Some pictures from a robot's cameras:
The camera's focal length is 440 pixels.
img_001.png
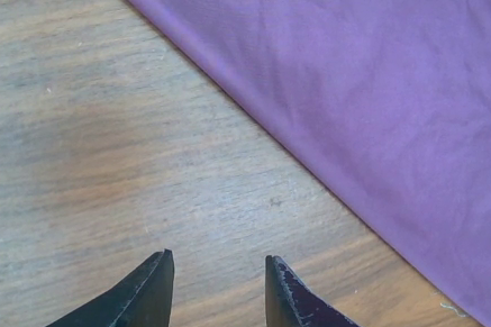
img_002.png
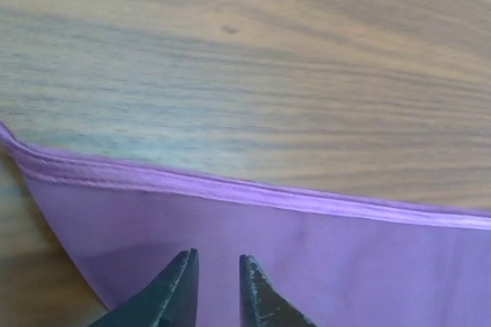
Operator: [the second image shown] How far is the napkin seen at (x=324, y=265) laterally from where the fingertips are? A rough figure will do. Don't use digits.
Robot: right by five centimetres
